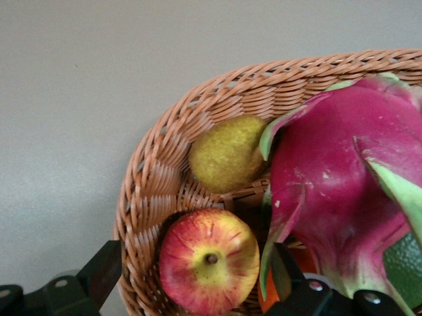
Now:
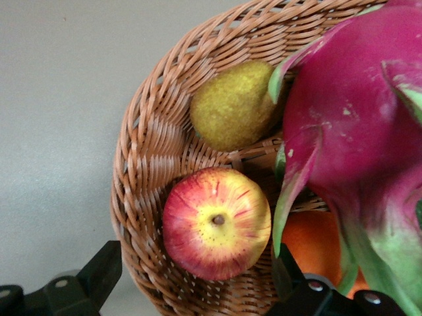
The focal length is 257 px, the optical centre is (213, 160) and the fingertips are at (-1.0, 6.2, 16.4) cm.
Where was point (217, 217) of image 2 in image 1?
[211, 257]
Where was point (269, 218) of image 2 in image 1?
[257, 257]
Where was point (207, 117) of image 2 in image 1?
[205, 165]
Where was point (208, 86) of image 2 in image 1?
[207, 137]
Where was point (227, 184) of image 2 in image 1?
[220, 226]
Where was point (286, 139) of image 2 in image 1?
[273, 191]
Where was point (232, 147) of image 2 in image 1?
[226, 190]
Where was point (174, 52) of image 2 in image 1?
[177, 107]
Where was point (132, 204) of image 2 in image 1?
[132, 242]
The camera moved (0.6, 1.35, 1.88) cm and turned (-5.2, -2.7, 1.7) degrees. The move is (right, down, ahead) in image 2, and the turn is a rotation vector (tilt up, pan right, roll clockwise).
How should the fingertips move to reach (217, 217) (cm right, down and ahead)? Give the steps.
In image 1: (211, 257)
Lens distortion: small, but the point shifts too little to triangulate reliably
Depth ≈ 15.1 cm
Right of the camera = (x − centre x) × depth ÷ focal length = (217 − 213) × 15.1 ÷ 257 = 0.2 cm
Down from the camera = (y − centre y) × depth ÷ focal length = (217 − 160) × 15.1 ÷ 257 = 3.3 cm
From the fingertips = (right, down, depth) − fingertips = (0.2, 3.3, 15.1) − (-1.0, 6.2, 16.4) = (1.2, -2.9, -1.3) cm
Is that point where the fingertips would close? no
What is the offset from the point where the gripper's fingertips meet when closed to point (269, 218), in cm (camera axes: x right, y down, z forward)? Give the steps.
In image 1: (257, 257)
Lens distortion: small, but the point shifts too little to triangulate reliably
Depth ≈ 15.8 cm
Right of the camera = (x − centre x) × depth ÷ focal length = (269 − 213) × 15.8 ÷ 257 = 3.4 cm
Down from the camera = (y − centre y) × depth ÷ focal length = (218 − 160) × 15.8 ÷ 257 = 3.6 cm
From the fingertips = (right, down, depth) − fingertips = (3.4, 3.6, 15.8) − (-1.0, 6.2, 16.4) = (4.4, -2.6, -0.6) cm
Is that point where the fingertips would close? no
